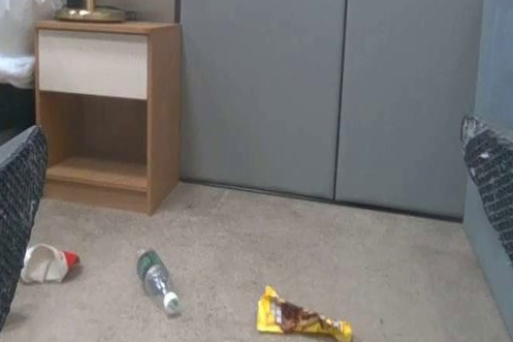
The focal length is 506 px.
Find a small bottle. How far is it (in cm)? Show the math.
Position in the image: (157, 277)
Opposite edges: (143, 253), (173, 316)
Size in the image = √((173 − 143)² + (316 − 253)²) = 70 px
Actual size ≈ 14.3 cm
Distance from the camera = focal length × actual size ÷ size in the image = 506 × 14.3 ÷ 70 = 103.4 cm
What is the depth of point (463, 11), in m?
1.45
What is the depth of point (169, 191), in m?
1.61
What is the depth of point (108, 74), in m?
1.45
